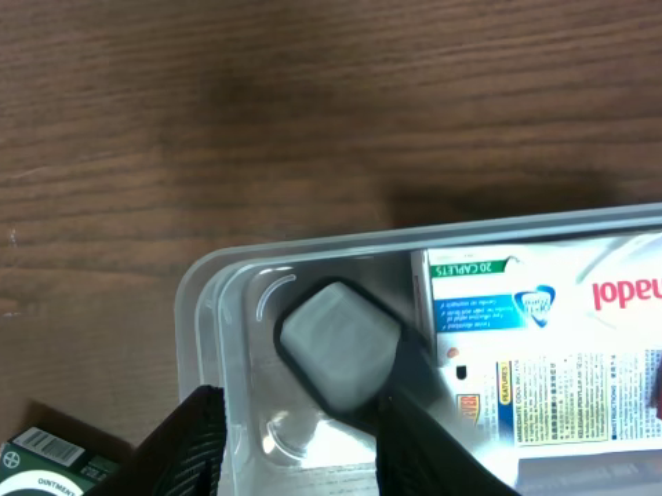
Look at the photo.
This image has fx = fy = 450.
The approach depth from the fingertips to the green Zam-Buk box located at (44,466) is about 74 mm.
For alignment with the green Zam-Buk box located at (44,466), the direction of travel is left.
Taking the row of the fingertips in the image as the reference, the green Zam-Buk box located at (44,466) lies below it.
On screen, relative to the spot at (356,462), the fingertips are higher.
